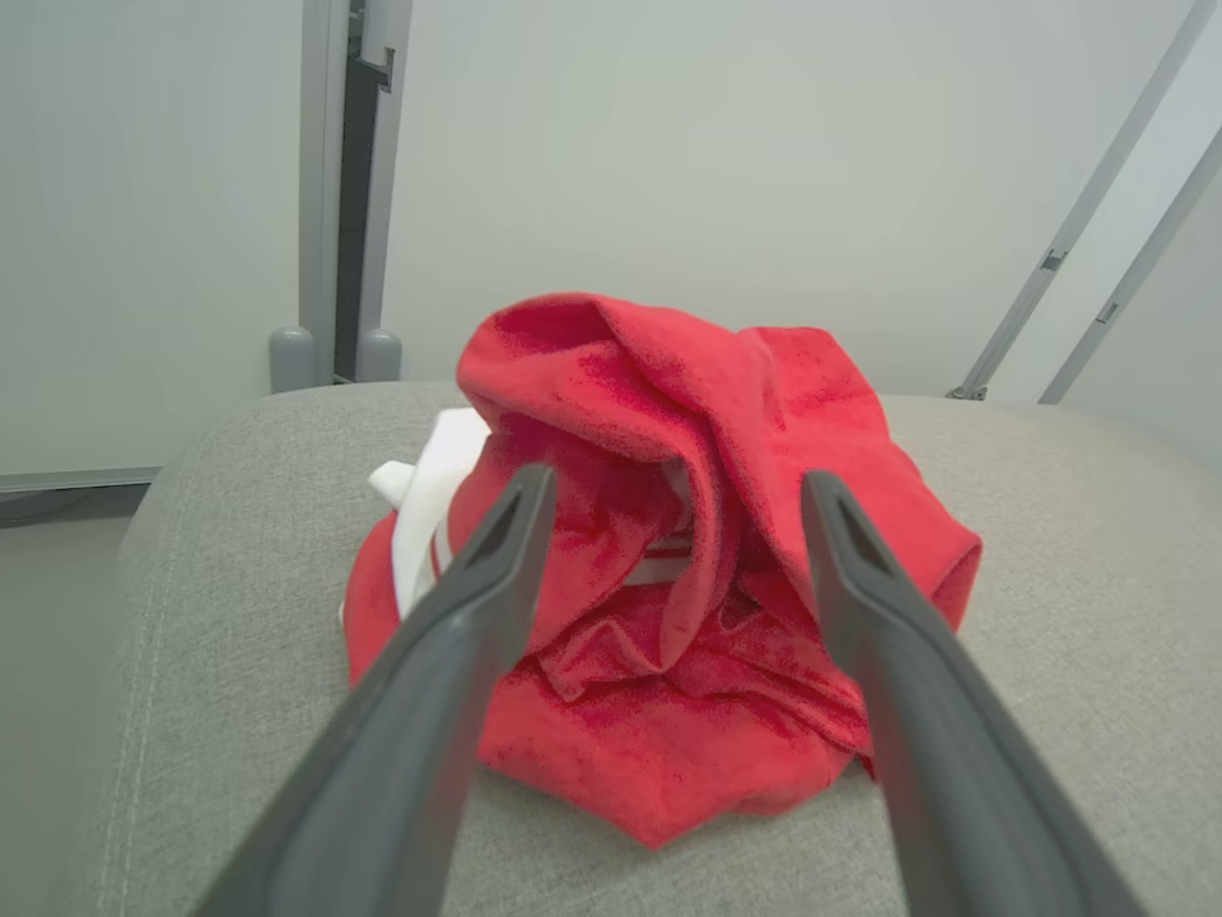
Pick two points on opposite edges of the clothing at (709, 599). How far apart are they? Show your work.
Physical span ≈ 13.2 cm
Endpoints: (694, 827), (728, 330)
Span in the image = √((728 − 694)² + (827 − 330)²) = 498 px
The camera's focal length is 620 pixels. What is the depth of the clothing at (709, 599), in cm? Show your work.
Distance = focal length × physical span ÷ span in the image = 620 × 13.2 ÷ 498 = 16.4 cm
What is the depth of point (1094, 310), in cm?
101.4
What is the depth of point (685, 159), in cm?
67.5
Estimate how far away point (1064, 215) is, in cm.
101.3
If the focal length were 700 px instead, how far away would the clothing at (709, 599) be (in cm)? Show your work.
Distance = focal length × physical span ÷ span in the image = 700 × 13.2 ÷ 498 = 18.6 cm
